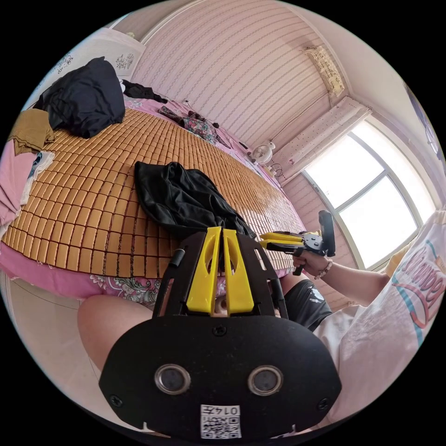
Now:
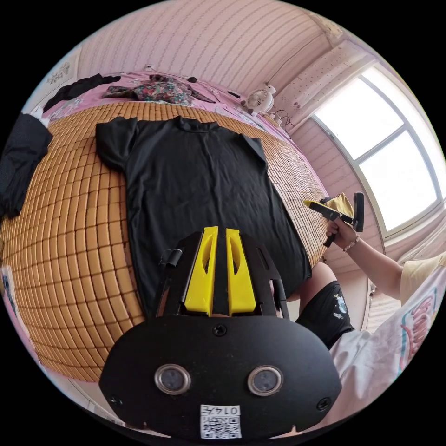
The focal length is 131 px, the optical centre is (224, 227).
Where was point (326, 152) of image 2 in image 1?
[311, 202]
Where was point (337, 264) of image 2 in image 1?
hidden
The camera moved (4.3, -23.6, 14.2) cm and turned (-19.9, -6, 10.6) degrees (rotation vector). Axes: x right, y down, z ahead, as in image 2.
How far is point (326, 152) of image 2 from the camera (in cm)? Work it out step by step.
Match in image 1: (311, 202)
Lens distortion: too large to triangulate
Estimated depth ≈ 128.5 cm
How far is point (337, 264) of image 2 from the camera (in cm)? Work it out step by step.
Match in image 1: hidden, so can't triangulate
Estimated depth ≈ 148.7 cm
